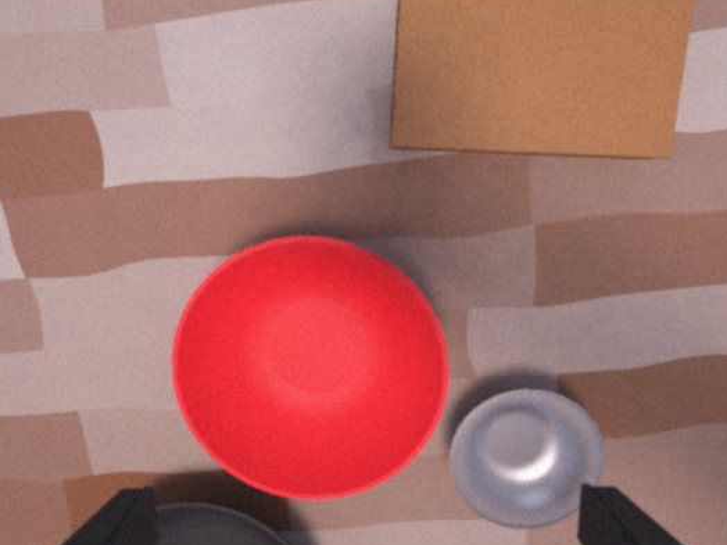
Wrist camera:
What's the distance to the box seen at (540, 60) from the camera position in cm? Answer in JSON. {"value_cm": 25.9}
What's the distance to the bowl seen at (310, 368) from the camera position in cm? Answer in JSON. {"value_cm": 32.8}
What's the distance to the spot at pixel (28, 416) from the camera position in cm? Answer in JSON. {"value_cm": 34.2}
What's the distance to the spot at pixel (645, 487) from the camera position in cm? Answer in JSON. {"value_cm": 34.7}
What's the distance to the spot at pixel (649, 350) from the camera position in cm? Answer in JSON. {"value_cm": 32.7}
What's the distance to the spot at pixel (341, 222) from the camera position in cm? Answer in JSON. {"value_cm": 31.2}
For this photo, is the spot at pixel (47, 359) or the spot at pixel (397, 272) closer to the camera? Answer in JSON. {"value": "spot at pixel (397, 272)"}
